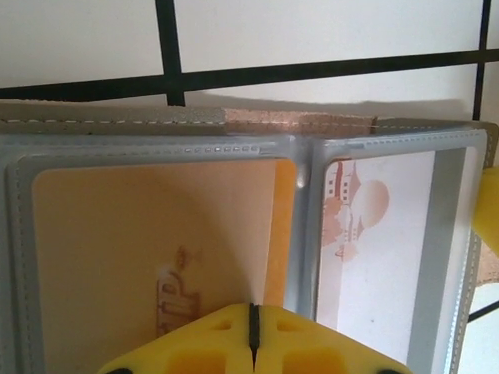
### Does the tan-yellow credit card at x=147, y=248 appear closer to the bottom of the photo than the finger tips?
no

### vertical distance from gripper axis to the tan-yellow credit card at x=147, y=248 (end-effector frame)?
up 2.8 cm

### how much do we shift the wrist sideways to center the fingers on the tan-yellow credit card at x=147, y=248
left 2.0 cm

